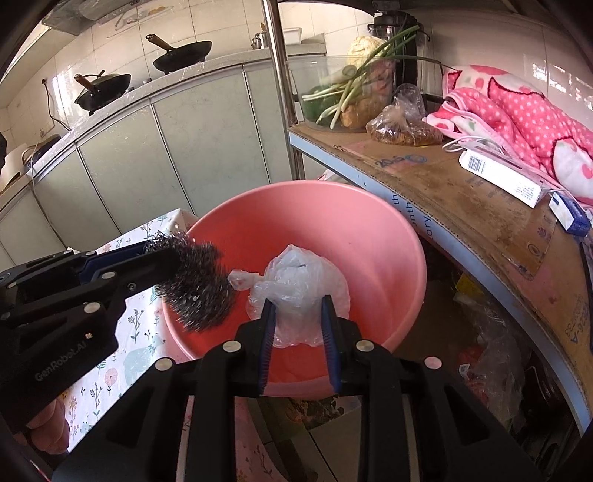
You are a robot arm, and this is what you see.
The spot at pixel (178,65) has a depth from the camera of 71.8cm.
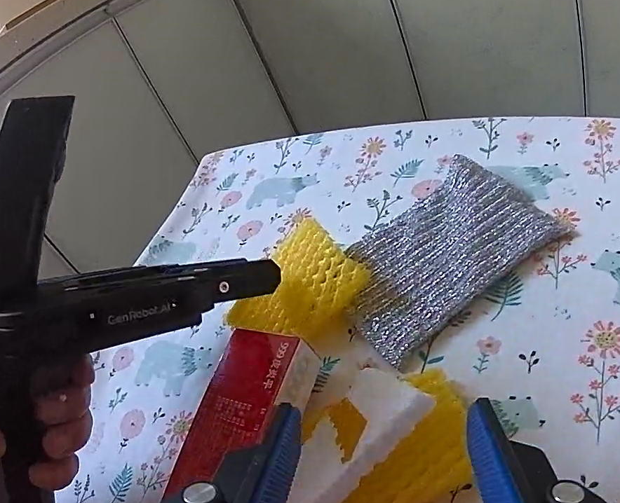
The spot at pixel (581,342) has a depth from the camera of 16.4cm.
